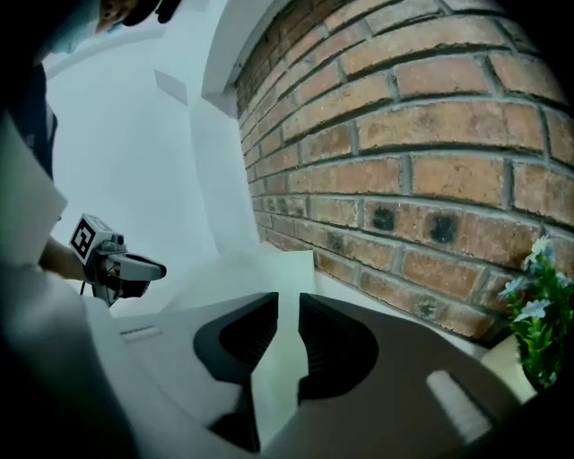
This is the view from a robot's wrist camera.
From the lens, the spot at (380, 164) is about 15 centimeters away.
From the lens, the spot at (183, 160) is about 42 centimeters away.
From the lens, the spot at (334, 263) is about 27 centimeters away.
